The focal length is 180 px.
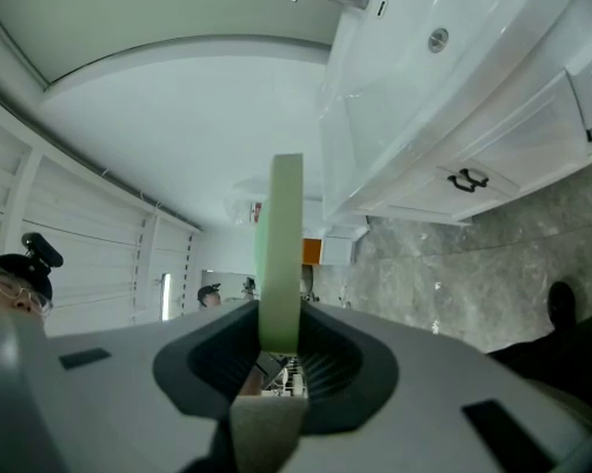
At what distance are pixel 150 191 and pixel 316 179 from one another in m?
2.058

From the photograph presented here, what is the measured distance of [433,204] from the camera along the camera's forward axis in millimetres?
502

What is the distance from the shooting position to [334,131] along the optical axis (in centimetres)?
57.3

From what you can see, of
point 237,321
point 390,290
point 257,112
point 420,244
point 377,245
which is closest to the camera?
point 237,321

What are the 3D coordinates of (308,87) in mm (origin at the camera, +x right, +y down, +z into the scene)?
(66, -584, 562)

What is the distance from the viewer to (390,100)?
39.7 centimetres

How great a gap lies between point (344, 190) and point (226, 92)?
64.3 cm

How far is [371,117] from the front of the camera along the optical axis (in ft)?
1.422

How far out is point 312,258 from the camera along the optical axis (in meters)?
2.113

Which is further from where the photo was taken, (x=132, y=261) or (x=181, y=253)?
(x=181, y=253)

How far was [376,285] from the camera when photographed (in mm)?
1533

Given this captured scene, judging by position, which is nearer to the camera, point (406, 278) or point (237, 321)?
point (237, 321)

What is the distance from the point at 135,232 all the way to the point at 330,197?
2.798 meters

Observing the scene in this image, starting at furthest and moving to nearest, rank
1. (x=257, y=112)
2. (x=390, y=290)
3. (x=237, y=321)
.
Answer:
(x=390, y=290) → (x=257, y=112) → (x=237, y=321)

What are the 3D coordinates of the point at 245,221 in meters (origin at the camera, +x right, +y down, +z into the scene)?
(-0.477, -0.135, 1.626)

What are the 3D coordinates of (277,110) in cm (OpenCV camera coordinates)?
(-7.6, -57.5, 68.5)

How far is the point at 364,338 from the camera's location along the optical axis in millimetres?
73

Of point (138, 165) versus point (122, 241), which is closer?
point (138, 165)

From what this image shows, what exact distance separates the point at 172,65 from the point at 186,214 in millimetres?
3093

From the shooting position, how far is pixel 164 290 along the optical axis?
2397 millimetres

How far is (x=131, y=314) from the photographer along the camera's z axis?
1942 millimetres

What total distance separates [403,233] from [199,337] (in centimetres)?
146.0

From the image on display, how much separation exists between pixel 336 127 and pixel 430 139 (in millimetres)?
446
